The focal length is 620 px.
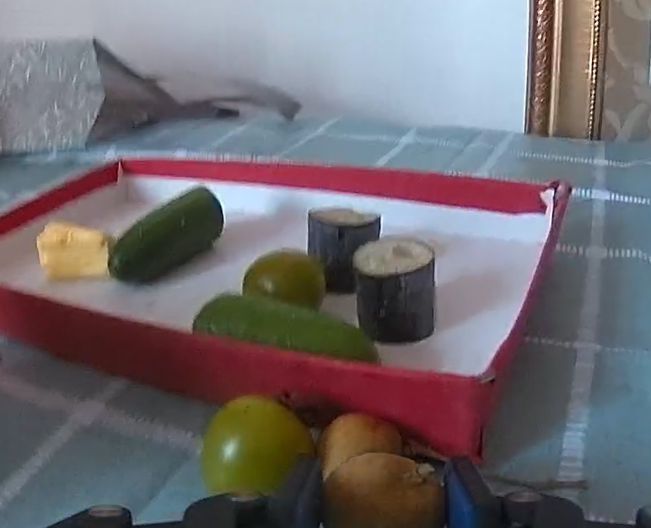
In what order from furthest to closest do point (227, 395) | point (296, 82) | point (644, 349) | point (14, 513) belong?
point (296, 82)
point (644, 349)
point (227, 395)
point (14, 513)

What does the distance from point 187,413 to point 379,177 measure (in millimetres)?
196

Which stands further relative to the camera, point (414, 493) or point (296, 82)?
point (296, 82)

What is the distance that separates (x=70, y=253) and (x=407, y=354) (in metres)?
0.196

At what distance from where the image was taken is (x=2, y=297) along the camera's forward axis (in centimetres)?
27.0

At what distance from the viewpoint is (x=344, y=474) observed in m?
0.124

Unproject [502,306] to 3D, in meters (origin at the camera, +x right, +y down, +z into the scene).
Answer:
(0.081, 0.019, 0.281)

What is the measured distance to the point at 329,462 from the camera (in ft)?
0.574

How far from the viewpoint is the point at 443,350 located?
0.834ft

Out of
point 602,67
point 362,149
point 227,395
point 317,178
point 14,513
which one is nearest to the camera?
point 14,513

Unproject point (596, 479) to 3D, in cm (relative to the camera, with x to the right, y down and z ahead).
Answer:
(8.8, 7.0, 18.4)

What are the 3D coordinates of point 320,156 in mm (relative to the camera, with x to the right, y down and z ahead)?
(-5, -94, 543)

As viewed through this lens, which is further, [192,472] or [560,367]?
[560,367]

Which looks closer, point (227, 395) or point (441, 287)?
point (227, 395)

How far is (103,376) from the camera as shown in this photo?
0.847ft

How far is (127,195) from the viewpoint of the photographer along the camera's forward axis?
0.458 metres

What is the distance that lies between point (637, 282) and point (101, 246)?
28.8 cm

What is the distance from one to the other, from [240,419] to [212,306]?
65mm

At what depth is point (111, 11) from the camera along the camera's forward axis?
0.919 meters

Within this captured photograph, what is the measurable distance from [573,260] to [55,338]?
273 millimetres

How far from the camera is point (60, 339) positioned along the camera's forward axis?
0.264 metres

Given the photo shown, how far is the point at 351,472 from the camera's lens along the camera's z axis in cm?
12.3

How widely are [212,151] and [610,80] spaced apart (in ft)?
1.385
